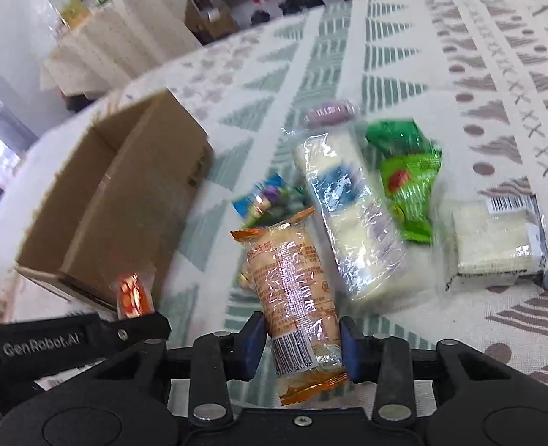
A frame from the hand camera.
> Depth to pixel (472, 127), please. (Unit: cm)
About 22.2 cm from the camera.
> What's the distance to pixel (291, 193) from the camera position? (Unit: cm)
Roughly 23.4 cm from the viewpoint.
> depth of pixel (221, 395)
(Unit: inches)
Close to 2.4 in.
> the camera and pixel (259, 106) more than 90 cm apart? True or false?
False
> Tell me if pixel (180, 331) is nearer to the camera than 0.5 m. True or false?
True
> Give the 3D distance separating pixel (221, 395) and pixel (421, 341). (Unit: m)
About 0.139 m apart.
